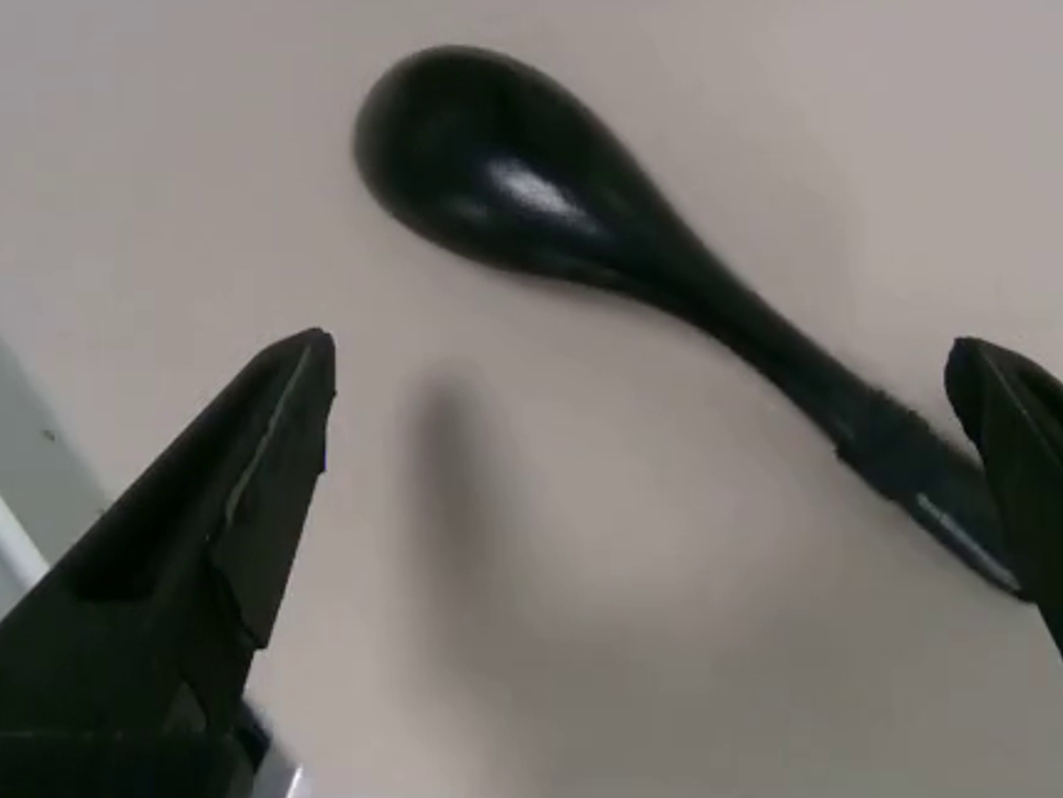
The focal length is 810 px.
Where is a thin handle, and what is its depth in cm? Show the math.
Position in the image: (793, 379)
Edges: (372, 88), (937, 431)
Size in pixels = sqrt((937 - 372)**2 + (431 - 88)**2) = 661 px
Physical size ~ 13.4 cm
Depth = focal length * physical size / size in pixels = 810 * 13.4 / 661 = 16.4 cm
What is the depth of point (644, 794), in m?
0.157
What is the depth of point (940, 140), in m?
0.182
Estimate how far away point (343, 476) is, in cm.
15.7
